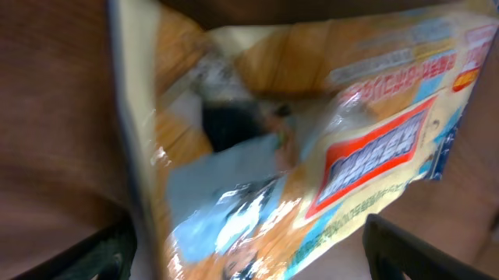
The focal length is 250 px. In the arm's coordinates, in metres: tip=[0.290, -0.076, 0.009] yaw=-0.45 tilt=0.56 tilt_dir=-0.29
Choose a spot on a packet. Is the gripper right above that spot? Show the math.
Packet: at (279, 166)
Where the gripper would land: (247, 229)
Gap right in the image ≈ 0.002 m
Gap up in the image ≈ 0.033 m
Image right, in the arm's axes = (cos(yaw), sin(yaw)) = (cos(-0.45), sin(-0.45)) = (0.900, -0.435)
Image up, in the arm's axes = (-sin(yaw), cos(yaw)) = (0.435, 0.900)
Move = gap right × image right + gap up × image up = 0.002 × (0.900, -0.435) + 0.033 × (0.435, 0.900) = (0.016, 0.029) m
Target = tip + move = (0.290, -0.076) + (0.016, 0.029) = (0.306, -0.047) m
Distance to move = √(0.016² + 0.029²) = 0.033 m
Lined up (within 0.02 m)? 0.033 ≥ 0.02, so no
